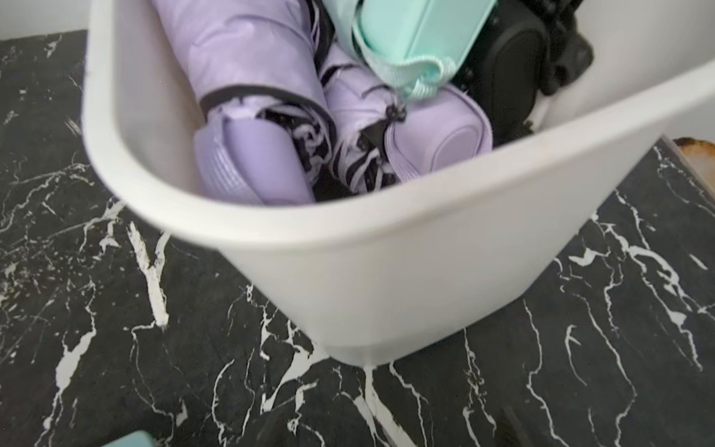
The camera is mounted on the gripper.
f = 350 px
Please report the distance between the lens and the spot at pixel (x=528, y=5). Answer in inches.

4.9 inches

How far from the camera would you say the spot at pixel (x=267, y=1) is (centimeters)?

11.8 centimeters

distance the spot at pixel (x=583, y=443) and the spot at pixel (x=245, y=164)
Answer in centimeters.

17.5 centimeters

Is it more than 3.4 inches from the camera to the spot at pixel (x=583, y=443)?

yes

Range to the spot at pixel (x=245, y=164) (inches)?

3.5 inches

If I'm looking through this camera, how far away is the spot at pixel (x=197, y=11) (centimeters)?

11.3 centimeters

